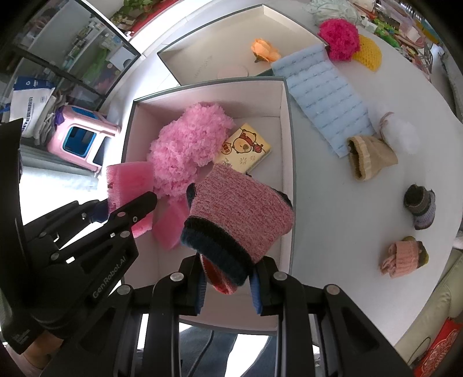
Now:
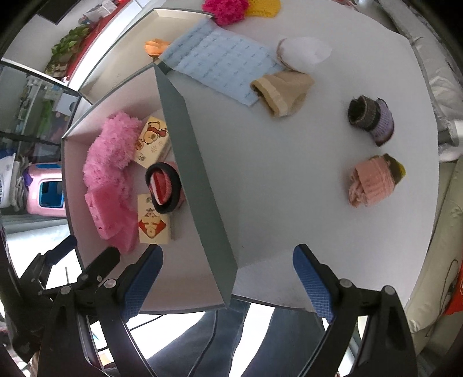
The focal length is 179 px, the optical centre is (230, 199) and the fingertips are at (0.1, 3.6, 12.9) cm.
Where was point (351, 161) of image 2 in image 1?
[392, 235]
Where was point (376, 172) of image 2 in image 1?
[409, 255]
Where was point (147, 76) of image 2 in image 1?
[269, 86]
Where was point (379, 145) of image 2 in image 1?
[416, 229]
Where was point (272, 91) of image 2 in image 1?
[366, 157]
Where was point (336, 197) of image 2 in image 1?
[371, 261]
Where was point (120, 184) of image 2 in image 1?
[191, 181]
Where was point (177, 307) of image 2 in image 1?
[222, 325]
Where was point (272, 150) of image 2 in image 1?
[343, 206]
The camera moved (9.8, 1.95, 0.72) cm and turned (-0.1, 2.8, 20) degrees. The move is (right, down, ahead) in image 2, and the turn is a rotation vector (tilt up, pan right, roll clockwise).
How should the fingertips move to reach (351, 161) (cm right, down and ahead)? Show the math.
In image 1: (392, 235)
Lens distortion: too large to triangulate
Depth ≈ 21.3 cm
Right of the camera ≈ 17.6 cm
Down from the camera ≈ -5.6 cm
Offset = (right, down, depth) − fingertips = (17.6, -5.6, 21.3) − (0.1, 3.6, 12.9) = (17.5, -9.2, 8.4) cm
Would closing now pinch that exact spot? no
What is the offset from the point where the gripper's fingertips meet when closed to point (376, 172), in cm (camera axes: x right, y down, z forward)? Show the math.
In image 1: (409, 255)
Lens distortion: too large to triangulate
Depth ≈ 16.8 cm
Right of the camera ≈ 18.4 cm
Down from the camera ≈ -3.4 cm
Offset = (right, down, depth) − fingertips = (18.4, -3.4, 16.8) − (0.1, 3.6, 12.9) = (18.3, -7.0, 3.9) cm
Would closing now pinch that exact spot? no
